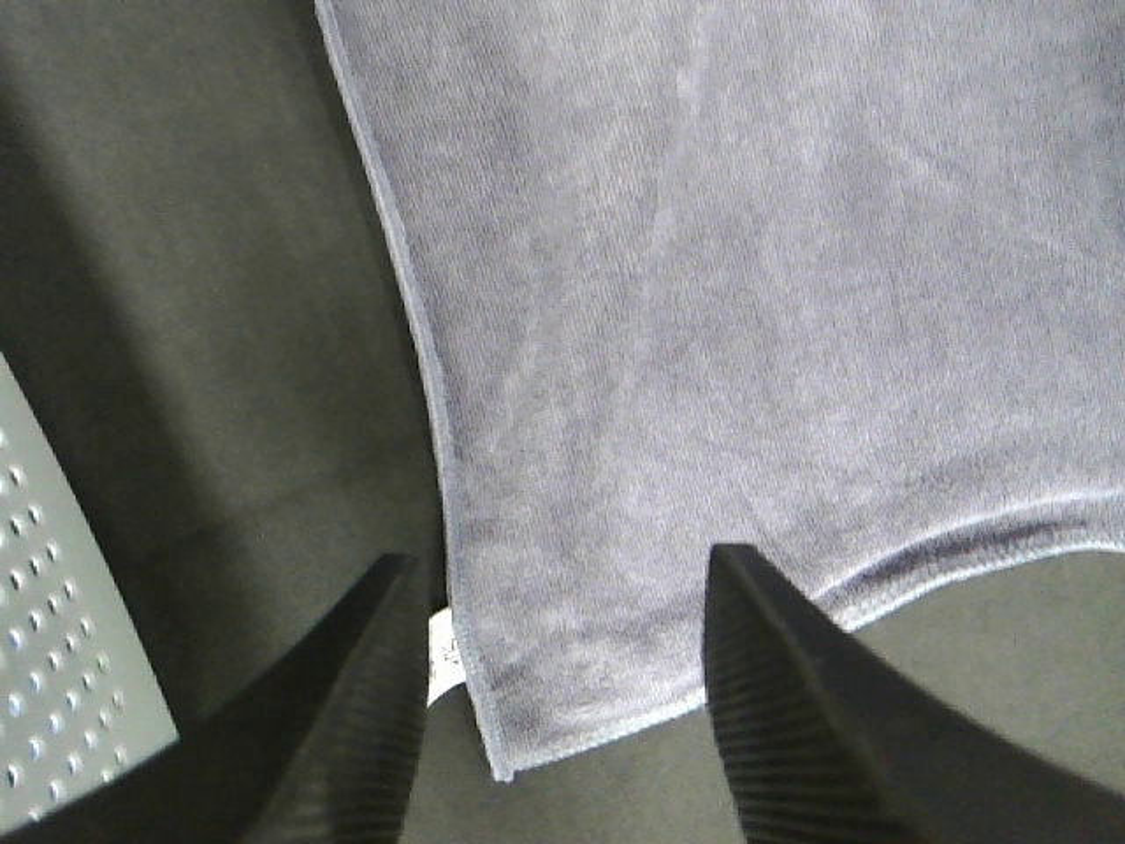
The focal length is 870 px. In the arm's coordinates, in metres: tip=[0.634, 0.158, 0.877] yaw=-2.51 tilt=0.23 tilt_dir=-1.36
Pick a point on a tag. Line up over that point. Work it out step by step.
Tag: at (443, 642)
Spot straight below the gripper: (505, 413)
Gap right in the picture ~ -0.019 m
Gap up in the picture ~ -0.069 m
Picture right, in the arm's axes = (cos(yaw), sin(yaw)) = (cos(-2.51), sin(-2.51)) = (-0.807, -0.590)
Picture up, in the arm's axes = (-sin(yaw), cos(yaw)) = (0.590, -0.807)
Move = gap right * picture right + gap up * picture up = -0.019 * (-0.807, -0.590) + (-0.069) * (0.590, -0.807) = (-0.025, 0.067) m
New position = tip + move = (0.634, 0.158) + (-0.025, 0.067) = (0.609, 0.225) m
Distance to move = sqrt((-0.025)**2 + 0.067**2) = 0.072 m
Already lined up (within 0.02 m)? 0.072 >= 0.02, so no
